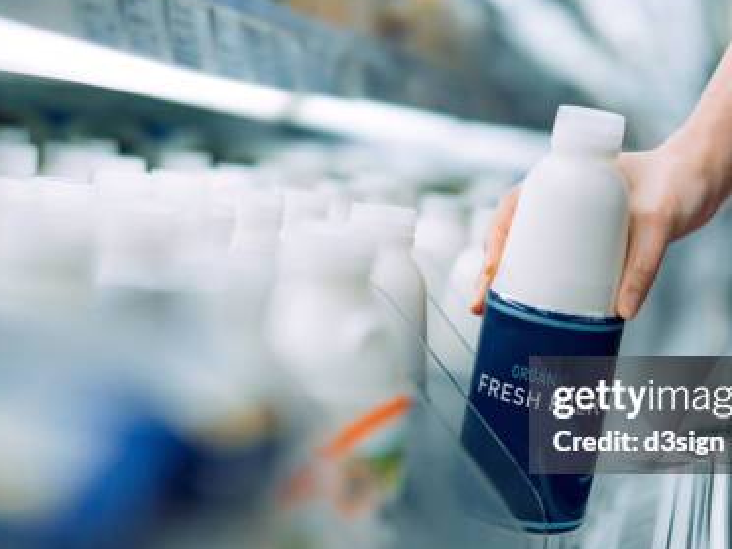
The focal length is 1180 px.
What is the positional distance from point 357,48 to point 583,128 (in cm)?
94

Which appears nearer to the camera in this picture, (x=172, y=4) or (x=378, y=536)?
(x=378, y=536)

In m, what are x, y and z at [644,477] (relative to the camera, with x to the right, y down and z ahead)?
(0.28, 0.20, 1.16)

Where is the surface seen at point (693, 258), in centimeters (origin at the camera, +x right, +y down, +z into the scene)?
(112, -5, 397)

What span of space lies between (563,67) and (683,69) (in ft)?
8.66

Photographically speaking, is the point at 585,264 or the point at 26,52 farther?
the point at 26,52

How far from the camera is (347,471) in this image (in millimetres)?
587

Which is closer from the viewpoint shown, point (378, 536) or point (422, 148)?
point (378, 536)

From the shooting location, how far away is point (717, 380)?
0.95 meters

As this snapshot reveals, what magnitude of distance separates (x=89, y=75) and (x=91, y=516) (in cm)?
67

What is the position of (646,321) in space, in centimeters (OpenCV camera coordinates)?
(52, 9, 216)

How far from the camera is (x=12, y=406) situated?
1.69ft

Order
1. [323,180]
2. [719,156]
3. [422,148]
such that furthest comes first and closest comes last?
[422,148] → [323,180] → [719,156]

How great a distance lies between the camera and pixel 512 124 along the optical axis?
2.75 m

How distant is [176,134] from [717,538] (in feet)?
2.37

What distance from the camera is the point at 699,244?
14.5 feet

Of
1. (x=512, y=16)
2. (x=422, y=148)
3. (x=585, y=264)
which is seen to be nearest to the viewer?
(x=585, y=264)

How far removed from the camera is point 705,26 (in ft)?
16.6

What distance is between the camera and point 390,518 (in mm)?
608

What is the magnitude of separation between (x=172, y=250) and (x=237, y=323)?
0.05 m

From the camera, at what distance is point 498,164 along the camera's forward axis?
8.31 ft

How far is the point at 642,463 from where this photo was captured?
1.02m

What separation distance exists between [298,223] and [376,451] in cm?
26
